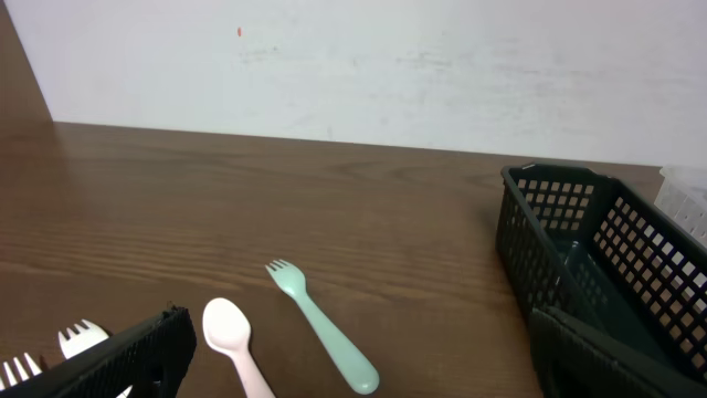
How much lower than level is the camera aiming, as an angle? Approximately 32 degrees
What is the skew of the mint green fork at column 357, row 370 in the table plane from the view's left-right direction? Approximately 54 degrees
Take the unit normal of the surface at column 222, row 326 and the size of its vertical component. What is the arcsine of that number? Approximately 86 degrees
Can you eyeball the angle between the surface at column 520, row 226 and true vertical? Approximately 9 degrees
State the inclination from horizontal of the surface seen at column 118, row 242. Approximately 0 degrees
